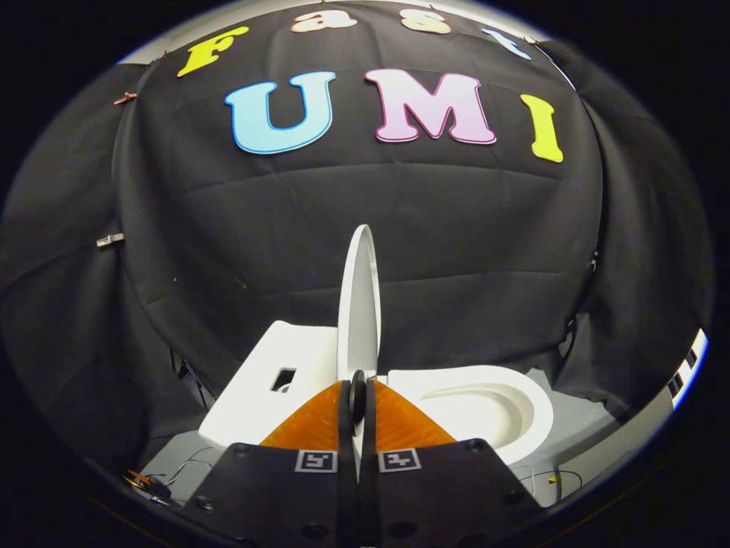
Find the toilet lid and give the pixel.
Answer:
[360,297]

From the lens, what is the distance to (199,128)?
0.516 m

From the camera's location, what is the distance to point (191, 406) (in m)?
0.808

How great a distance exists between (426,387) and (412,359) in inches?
13.05

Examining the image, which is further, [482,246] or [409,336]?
[409,336]

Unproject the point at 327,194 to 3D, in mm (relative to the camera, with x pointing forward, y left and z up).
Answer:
(640, 101, 248)

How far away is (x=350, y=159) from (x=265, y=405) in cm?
66.2

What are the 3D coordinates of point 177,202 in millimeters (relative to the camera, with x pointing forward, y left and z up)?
(601, 595, 273)

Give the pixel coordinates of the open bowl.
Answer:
[474, 407]

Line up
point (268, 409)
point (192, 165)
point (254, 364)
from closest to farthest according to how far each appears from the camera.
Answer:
point (268, 409) → point (254, 364) → point (192, 165)

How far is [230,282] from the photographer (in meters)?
0.711

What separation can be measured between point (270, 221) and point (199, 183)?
0.285m

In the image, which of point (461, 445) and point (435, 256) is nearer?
point (461, 445)

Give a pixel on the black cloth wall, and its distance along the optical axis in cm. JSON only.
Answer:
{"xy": [360, 213], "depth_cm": 66.3}

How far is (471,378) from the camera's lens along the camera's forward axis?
53.6 cm

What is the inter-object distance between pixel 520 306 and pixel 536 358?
15.87 inches

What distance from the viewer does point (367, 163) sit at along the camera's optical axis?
614 millimetres

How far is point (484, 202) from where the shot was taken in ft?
2.163

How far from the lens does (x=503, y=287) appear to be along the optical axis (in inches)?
30.11

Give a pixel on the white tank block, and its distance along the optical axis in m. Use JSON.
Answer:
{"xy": [276, 373], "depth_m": 0.367}

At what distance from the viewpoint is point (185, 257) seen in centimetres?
67.1
